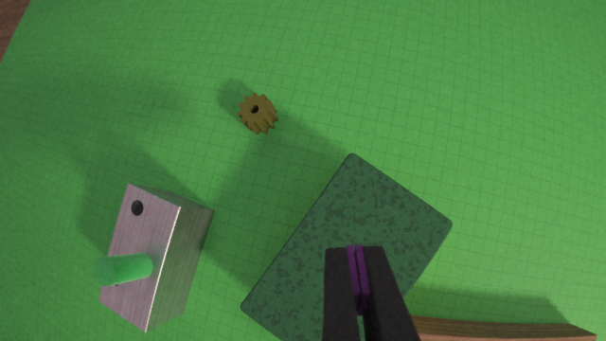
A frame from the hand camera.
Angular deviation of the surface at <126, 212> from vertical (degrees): 89
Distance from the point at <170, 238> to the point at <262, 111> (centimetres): 9.2
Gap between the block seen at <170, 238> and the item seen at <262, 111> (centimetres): 5.8
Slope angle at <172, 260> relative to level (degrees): 90
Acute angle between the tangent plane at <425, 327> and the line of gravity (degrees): 0
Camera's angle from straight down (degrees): 12
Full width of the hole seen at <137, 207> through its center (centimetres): 0.9
